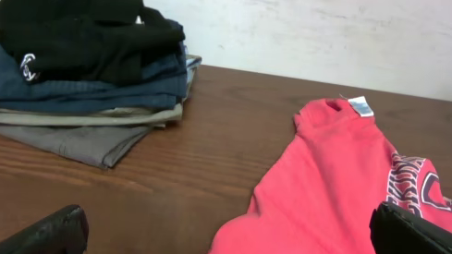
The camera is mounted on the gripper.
(1) Along the tool's up/down axis, how far is the red cloth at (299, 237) from the gripper's pointing line? Use centimeters. Round it. Count down as positive.
Solution: 16
(2) How far should you strafe to line up with the red cloth? Use centimeters. Round it. Positive means right.
Solution: 7
(3) tcp to the red cloth along the approach axis, how far
Use centimeters. Round it.
Solution: 13
